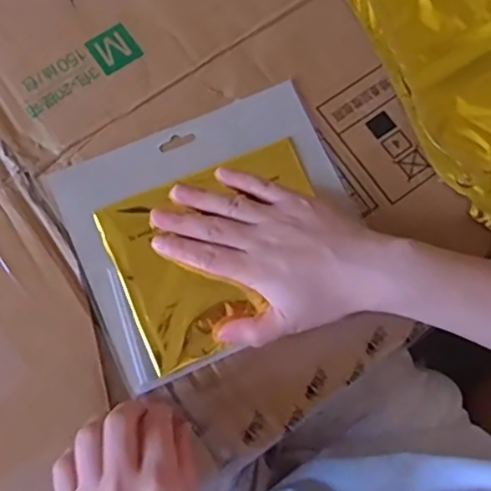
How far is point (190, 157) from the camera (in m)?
0.42
